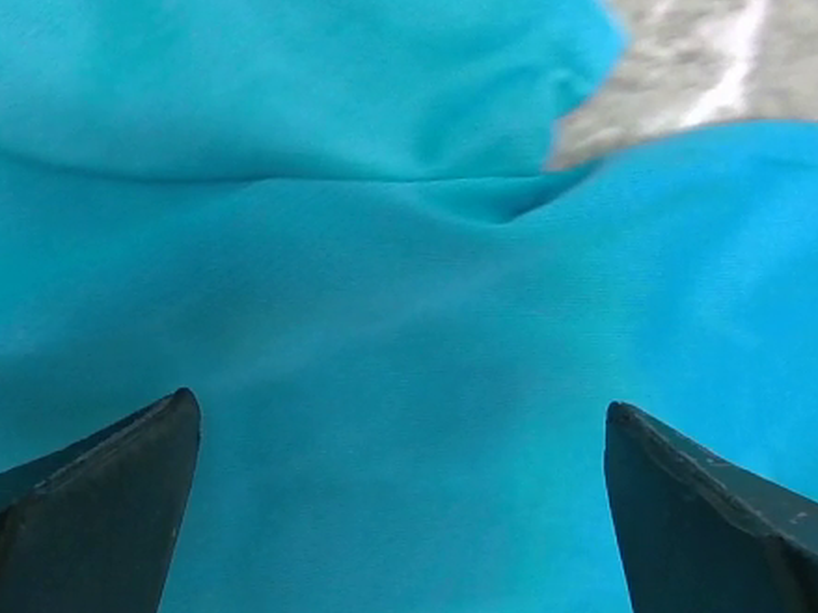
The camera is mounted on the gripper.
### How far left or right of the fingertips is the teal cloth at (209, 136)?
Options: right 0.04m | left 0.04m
left 0.04m

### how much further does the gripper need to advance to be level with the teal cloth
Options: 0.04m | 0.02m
0.04m

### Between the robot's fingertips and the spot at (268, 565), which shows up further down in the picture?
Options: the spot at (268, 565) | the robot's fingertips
the spot at (268, 565)

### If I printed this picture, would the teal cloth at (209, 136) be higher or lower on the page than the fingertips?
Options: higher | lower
higher

